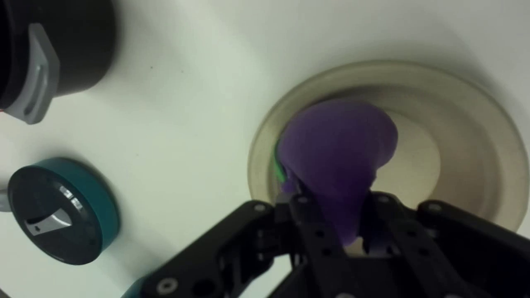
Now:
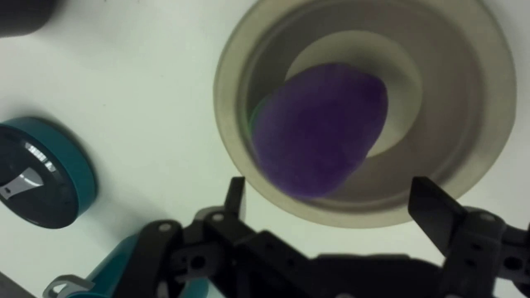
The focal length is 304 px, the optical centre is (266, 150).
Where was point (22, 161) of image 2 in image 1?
[54, 202]
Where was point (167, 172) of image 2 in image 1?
[190, 219]
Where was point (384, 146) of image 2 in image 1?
hidden
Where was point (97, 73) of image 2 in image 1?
[135, 127]
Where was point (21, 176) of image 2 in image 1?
[53, 216]
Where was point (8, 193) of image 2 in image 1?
[37, 230]
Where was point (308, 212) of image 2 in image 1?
hidden
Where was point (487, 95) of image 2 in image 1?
[493, 190]
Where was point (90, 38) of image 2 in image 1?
[133, 97]
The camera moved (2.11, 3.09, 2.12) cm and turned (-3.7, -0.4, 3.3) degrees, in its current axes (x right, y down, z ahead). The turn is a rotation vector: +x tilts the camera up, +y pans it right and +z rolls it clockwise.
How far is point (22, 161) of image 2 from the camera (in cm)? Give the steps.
Match in image 1: (54, 202)
Lens distortion: small
Without the rotation = (54, 202) rotated by (3.7, 0.4, -3.3) degrees = (62, 194)
Disparity in x = 62 - 22 = 40 px
Pixels from centre = 62 - 266 = -204 px
Depth = (focal length * move right - pixels from centre * move ahead) / disparity = (304 * 2.11 - (-204) * 2.12) / 40 = (641.44 - (-432.48)) / 40 = 1073.92 / 40 = 26.8 cm
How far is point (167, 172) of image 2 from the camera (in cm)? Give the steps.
Match in image 1: (190, 219)
Lens distortion: small
Without the rotation = (190, 219) rotated by (3.7, 0.4, -3.3) degrees = (197, 203)
Disparity in y = 203 - 172 = 31 px
Pixels from centre = 203 - 150 = 53 px
Depth = (focal length * move down - pixels from centre * move ahead) / disparity = (304 * 3.09 - 53 * 2.12) / 31 = (939.36 - 112.36) / 31 = 827 / 31 = 26.7 cm
